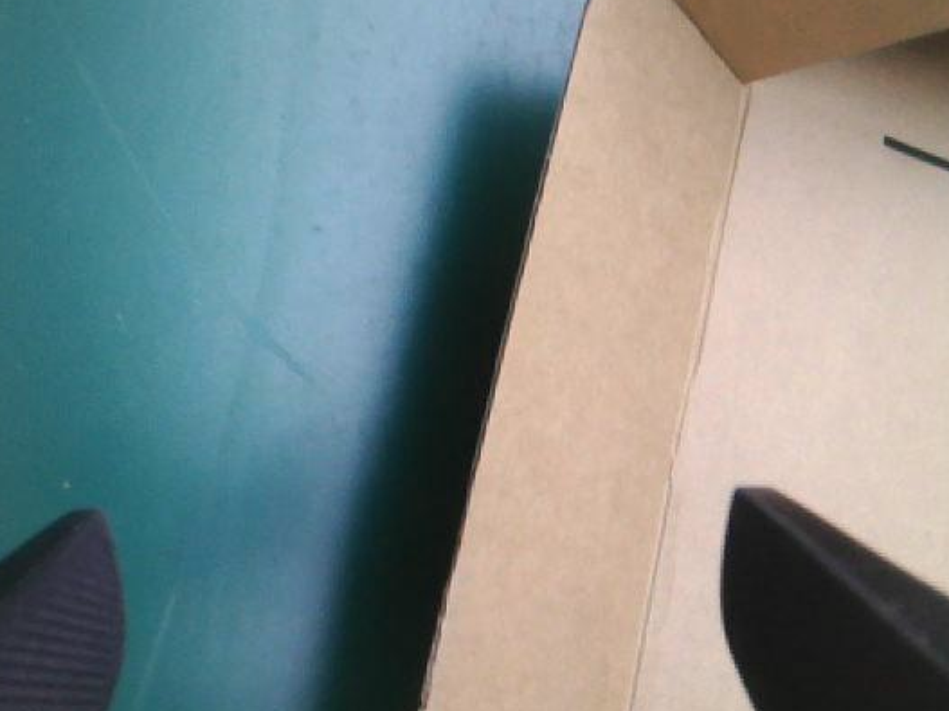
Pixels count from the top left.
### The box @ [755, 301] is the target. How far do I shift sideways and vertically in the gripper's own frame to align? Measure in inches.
Go 4.5 inches to the right and 1.0 inches down.

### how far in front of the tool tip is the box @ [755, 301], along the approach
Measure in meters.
The box @ [755, 301] is 0.180 meters ahead.

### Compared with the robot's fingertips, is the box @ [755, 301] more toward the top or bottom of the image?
The box @ [755, 301] is nearer the top of the image than the robot's fingertips.

